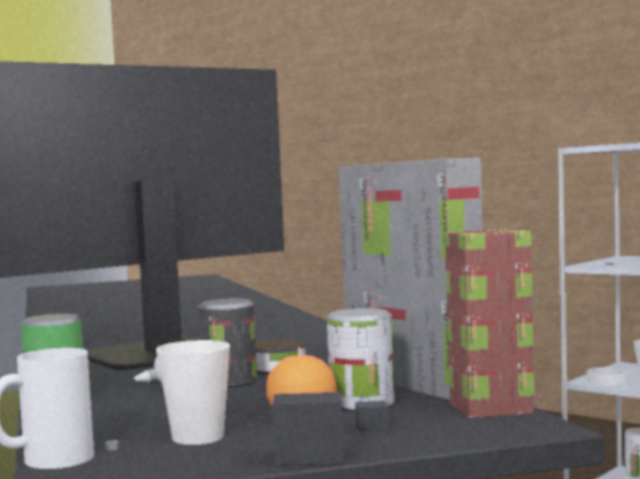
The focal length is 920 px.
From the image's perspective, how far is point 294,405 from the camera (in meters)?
0.855

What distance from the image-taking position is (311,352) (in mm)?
1444

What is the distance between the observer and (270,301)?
6.908 ft

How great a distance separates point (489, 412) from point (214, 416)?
0.993ft

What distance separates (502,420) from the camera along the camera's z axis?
3.285ft

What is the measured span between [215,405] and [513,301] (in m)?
0.341

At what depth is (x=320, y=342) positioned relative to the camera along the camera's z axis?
152.7cm

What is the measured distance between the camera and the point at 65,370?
0.872 metres

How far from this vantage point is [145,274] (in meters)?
1.426

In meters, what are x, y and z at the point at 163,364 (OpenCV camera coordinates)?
(-0.162, 0.129, 0.941)

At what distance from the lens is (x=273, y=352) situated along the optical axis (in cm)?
128.1

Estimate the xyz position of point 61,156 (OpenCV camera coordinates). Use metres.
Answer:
(-0.387, -0.125, 1.362)

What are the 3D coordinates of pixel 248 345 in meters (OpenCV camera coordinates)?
(-0.094, 0.140, 1.215)

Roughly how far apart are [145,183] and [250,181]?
21.0 cm

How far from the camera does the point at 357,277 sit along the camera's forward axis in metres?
1.233

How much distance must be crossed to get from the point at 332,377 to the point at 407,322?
175 millimetres

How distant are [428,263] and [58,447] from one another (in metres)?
0.485
